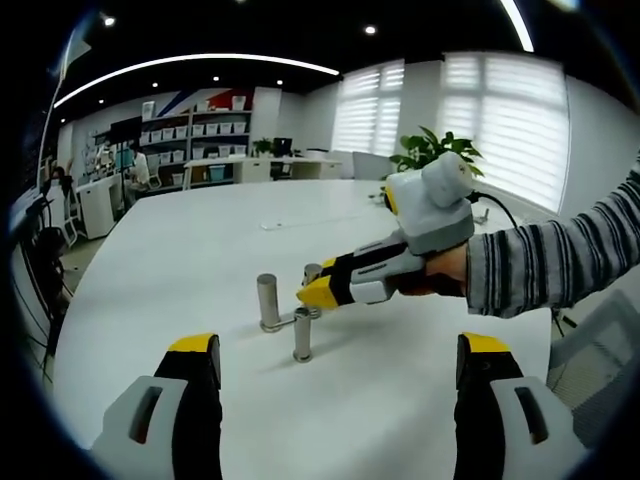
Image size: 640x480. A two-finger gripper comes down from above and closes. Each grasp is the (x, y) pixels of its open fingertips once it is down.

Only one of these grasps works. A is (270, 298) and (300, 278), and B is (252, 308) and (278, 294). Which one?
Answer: B

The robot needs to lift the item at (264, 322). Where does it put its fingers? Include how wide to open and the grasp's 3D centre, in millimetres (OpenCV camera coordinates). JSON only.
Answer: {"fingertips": [[245, 295], [296, 308]], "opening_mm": 58, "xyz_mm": [-66, 58, 204]}

